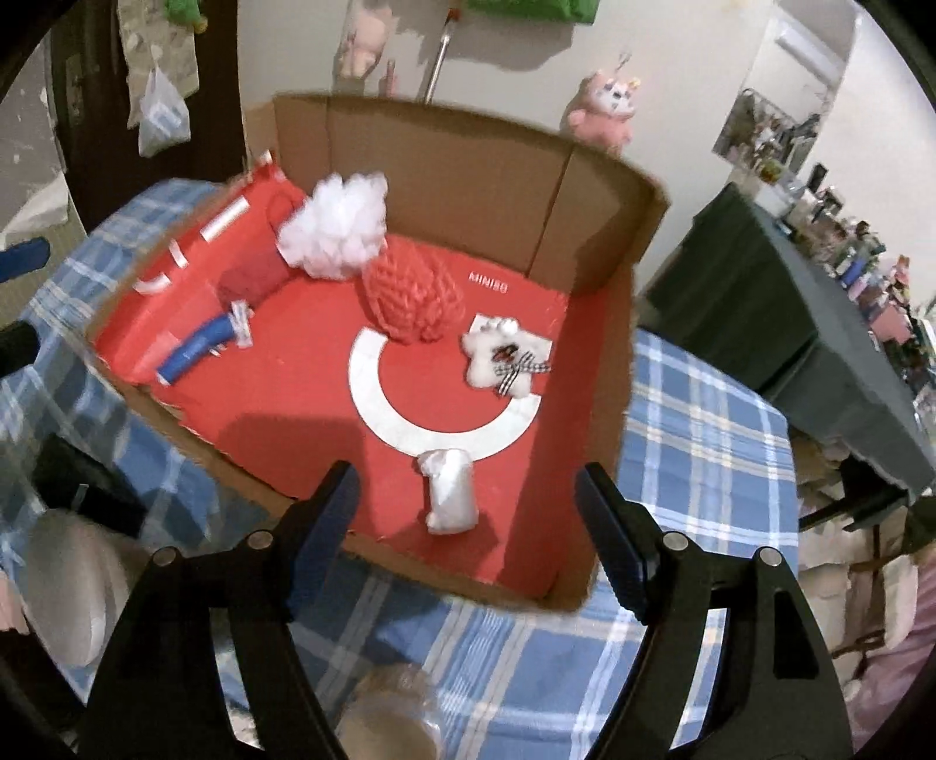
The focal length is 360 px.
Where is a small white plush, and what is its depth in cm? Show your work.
Location: (446, 468)
Edge pixels: (430, 493), (473, 487)
Size in the image = sqrt((473 - 430)^2 + (493 - 487)^2) = 43 px
True size: about 2.4 cm
Depth = focal length * true size / size in the image = 360 * 2.4 / 43 = 20.1 cm
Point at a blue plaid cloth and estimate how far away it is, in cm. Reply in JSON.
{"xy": [560, 669], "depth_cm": 15.1}
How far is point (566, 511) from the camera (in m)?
0.184
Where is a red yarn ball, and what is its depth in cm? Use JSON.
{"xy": [414, 299], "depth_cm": 22.4}
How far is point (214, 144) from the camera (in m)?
0.991
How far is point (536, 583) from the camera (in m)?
0.170
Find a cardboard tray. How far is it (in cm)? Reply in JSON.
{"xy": [537, 204], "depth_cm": 26.0}
